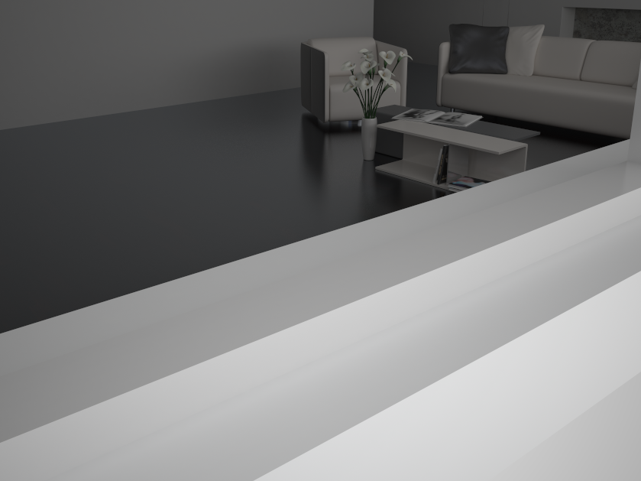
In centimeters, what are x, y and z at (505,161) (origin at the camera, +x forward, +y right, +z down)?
(420, 115, -49)

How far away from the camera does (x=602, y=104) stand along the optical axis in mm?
5223

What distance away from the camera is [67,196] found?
4123 mm

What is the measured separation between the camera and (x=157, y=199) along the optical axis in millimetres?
4082

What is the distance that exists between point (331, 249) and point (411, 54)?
9.09 m

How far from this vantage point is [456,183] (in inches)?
166

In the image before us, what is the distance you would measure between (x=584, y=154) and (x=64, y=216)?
2.98 meters

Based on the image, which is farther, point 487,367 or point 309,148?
point 309,148

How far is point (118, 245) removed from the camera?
11.2ft

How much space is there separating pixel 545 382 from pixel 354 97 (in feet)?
13.5

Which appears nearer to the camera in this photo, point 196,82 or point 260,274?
point 260,274

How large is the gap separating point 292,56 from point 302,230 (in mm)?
4512

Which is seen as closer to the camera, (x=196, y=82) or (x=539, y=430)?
(x=539, y=430)

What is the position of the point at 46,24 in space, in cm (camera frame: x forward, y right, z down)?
(579, -245, -192)

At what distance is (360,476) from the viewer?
154cm

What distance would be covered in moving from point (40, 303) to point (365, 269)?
7.42 ft

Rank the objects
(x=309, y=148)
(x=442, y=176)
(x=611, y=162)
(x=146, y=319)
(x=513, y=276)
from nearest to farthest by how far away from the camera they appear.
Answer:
(x=146, y=319), (x=513, y=276), (x=611, y=162), (x=442, y=176), (x=309, y=148)

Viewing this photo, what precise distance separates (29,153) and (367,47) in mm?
3164

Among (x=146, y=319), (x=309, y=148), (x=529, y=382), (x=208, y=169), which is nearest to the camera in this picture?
(x=146, y=319)

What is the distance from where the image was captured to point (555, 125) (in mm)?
5588

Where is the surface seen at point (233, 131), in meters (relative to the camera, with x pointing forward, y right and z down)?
(5.75, -0.75, -0.94)

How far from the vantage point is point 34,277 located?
10.1ft

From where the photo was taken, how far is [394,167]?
4640mm
